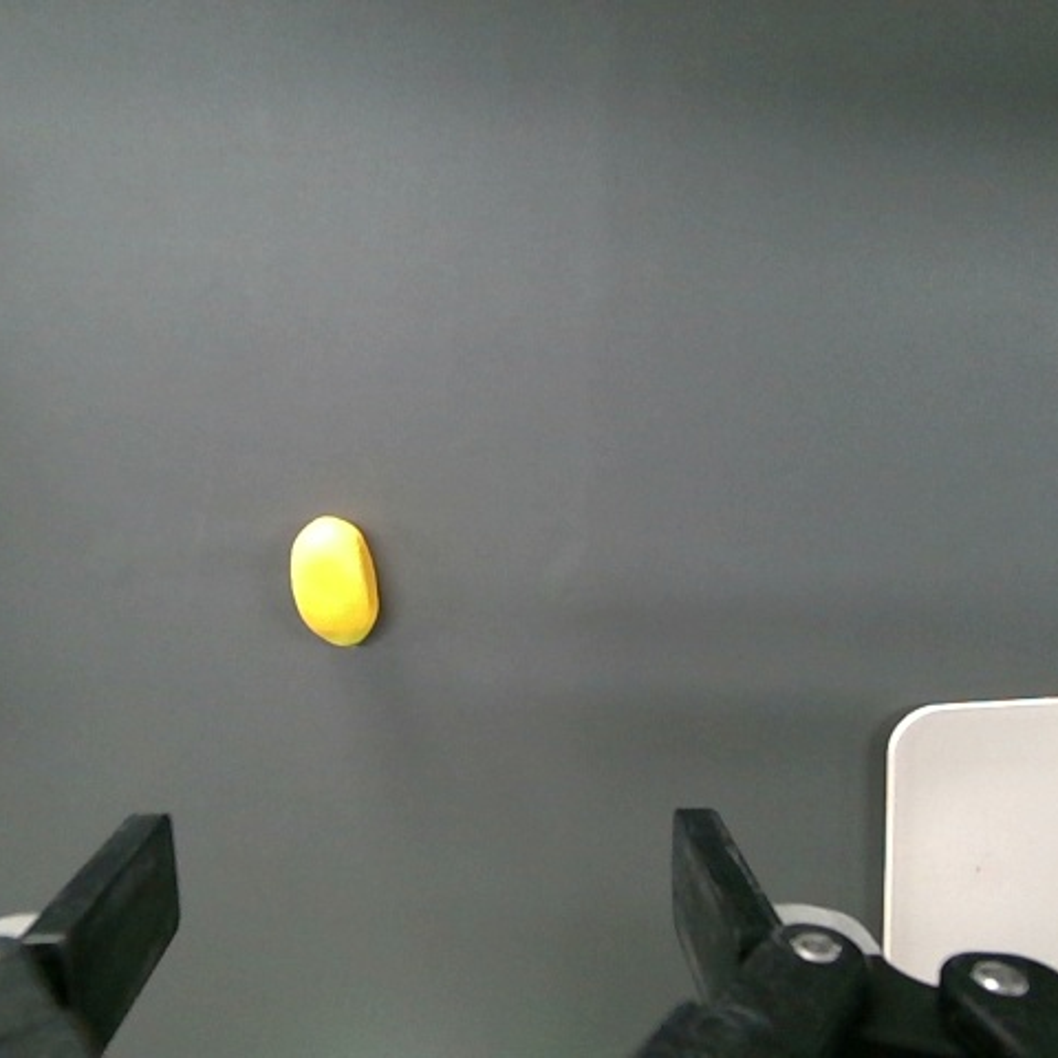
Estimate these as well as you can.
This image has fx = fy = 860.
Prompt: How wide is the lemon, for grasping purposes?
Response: 0.055 meters

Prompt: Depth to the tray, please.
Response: 0.595 meters

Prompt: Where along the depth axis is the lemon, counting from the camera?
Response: 0.529 meters

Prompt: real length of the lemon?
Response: 0.082 meters

